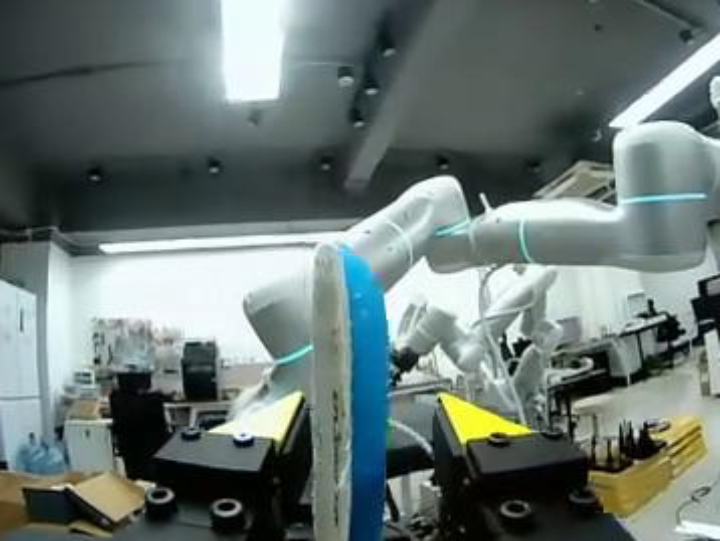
- Along the viewing direction, how far away is the spot at pixel (409,224) (cm)?
- In camera coordinates, the spot at pixel (409,224) has a depth of 66 centimetres.
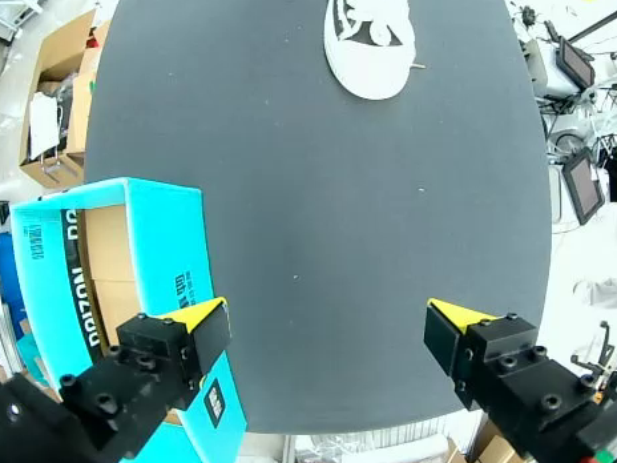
- Along the viewing direction, how far away is the shoebox seen at (115,278) (cm)?
- In camera coordinates, the shoebox seen at (115,278) has a depth of 33 centimetres.
